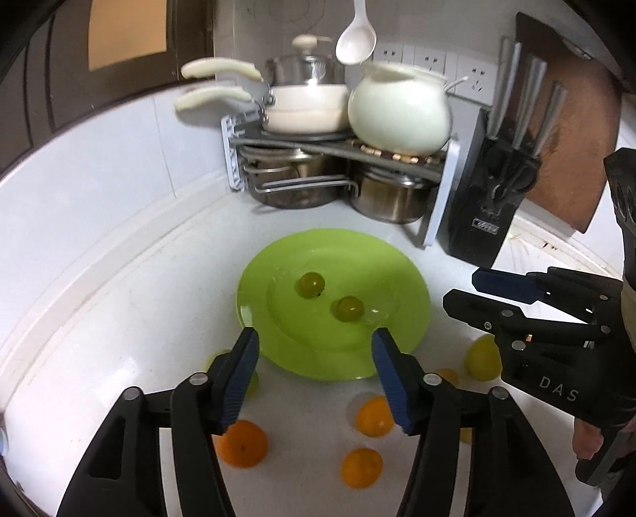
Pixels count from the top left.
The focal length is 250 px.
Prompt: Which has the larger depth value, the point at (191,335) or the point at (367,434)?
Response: My answer is the point at (191,335).

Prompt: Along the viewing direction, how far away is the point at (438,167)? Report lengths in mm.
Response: About 281 mm from the camera.

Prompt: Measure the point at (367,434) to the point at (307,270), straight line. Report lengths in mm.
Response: Just about 206 mm.

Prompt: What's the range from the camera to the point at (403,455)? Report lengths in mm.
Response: Estimated at 154 mm.

